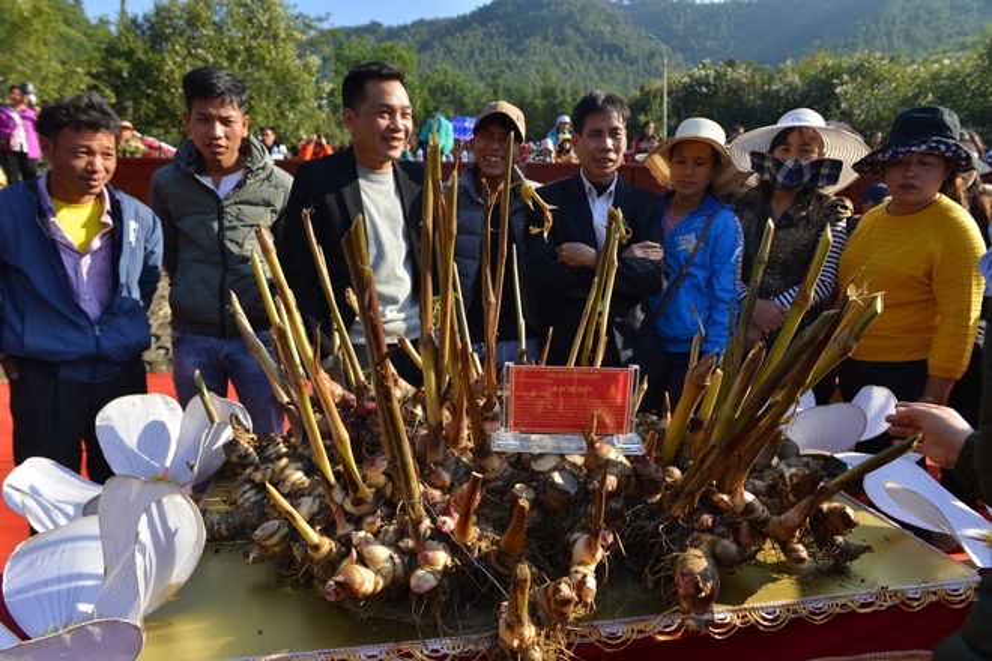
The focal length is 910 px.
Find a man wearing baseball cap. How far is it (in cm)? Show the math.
Location: (474, 224)
Edge pixels: (492, 104), (498, 362)
Apparent size = sqrt((498 - 492)^2 + (362 - 104)^2) = 258 px
Physical size ≈ 73.5 cm
Depth = focal length * physical size / apparent size = 910 * 73.5 / 258 = 259.2 cm
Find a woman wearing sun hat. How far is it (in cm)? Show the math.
Location: (917, 265)
Edge pixels: (887, 445), (929, 105)
Apparent size = sqrt((929 - 887)^2 + (445 - 105)^2) = 343 px
Physical size ≈ 91.8 cm
Depth = focal length * physical size / apparent size = 910 * 91.8 / 343 = 243.6 cm
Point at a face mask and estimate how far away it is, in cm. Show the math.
Location: (795, 172)
Edge pixels: (752, 169), (839, 176)
Apparent size = sqrt((839 - 752)^2 + (176 - 169)^2) = 87 px
Physical size ≈ 26.0 cm
Depth = focal length * physical size / apparent size = 910 * 26.0 / 87 = 272.0 cm
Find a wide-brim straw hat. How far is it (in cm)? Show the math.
Location: (815, 122)
Edge pixels: (731, 143), (868, 150)
Apparent size = sqrt((868 - 731)^2 + (150 - 143)^2) = 137 px
Physical size ≈ 44.9 cm
Depth = focal length * physical size / apparent size = 910 * 44.9 / 137 = 298.2 cm
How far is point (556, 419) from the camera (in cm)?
162.0
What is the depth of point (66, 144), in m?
2.27
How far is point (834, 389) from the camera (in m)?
2.74
